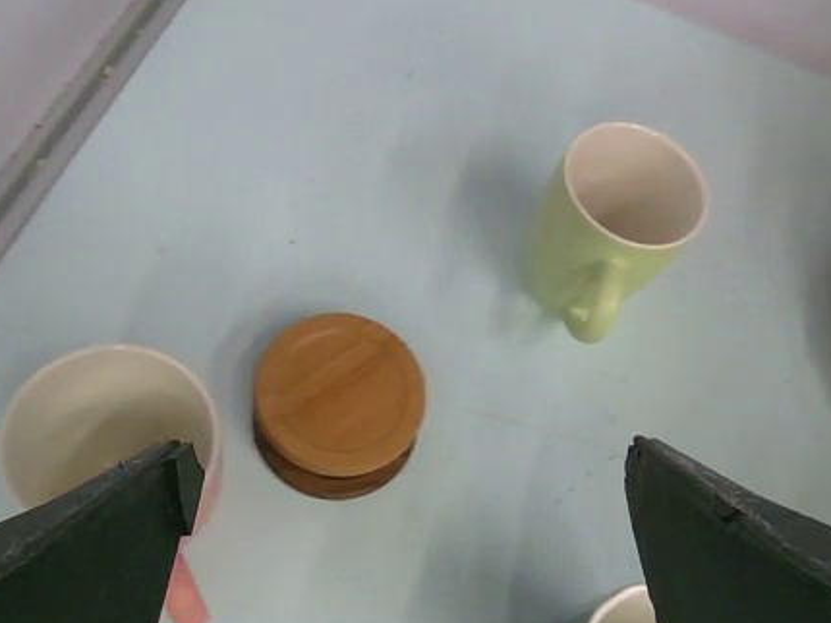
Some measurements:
**If a tool must reach the pink mug @ <101, 405> from the side facing the yellow-green mug @ <625, 204>, is that right or left, from the camera's view?**
right

**In OpenGL-style texture coordinates with v = 0 at the bottom of the image, which has the greater v, the pink mug @ <101, 405> or the yellow-green mug @ <625, 204>?**
the yellow-green mug

**If the robot visits the pink mug @ <101, 405> first and then the yellow-green mug @ <625, 204>, which way does it travel between them, right or left?**
right

